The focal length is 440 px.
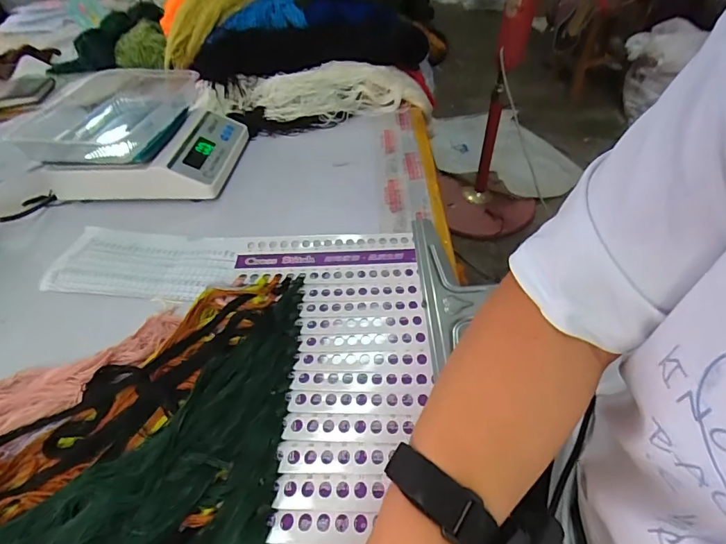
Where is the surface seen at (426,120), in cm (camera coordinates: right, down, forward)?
(12.5, -29.8, 87.0)

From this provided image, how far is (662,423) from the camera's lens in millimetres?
230

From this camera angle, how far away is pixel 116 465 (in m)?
0.343

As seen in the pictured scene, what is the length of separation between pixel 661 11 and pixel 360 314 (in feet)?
7.918

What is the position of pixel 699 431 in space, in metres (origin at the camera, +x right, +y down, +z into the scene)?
(0.160, 0.076, 0.210)

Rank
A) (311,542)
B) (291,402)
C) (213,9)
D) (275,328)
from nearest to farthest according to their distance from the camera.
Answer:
(311,542) → (291,402) → (275,328) → (213,9)

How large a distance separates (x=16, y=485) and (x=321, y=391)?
0.804 ft

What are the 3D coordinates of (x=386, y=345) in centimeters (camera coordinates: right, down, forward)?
(2.3, 7.2, 43.0)

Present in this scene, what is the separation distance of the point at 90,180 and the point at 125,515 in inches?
18.99

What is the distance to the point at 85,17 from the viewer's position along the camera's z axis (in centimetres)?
115.5

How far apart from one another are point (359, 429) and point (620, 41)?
2713mm

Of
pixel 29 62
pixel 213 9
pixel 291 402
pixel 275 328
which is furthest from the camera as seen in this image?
pixel 29 62

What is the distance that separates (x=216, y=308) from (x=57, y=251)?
10.12 inches

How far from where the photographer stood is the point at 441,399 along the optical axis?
0.916 ft

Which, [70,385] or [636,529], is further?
[70,385]

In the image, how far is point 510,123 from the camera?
2.088 meters

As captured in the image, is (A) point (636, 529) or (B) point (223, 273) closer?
(A) point (636, 529)

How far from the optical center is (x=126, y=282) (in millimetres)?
520

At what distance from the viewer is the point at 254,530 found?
31.3 centimetres

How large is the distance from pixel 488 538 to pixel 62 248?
0.576m

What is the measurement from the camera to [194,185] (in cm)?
62.1

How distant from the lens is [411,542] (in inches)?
9.14

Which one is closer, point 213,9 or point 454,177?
point 213,9
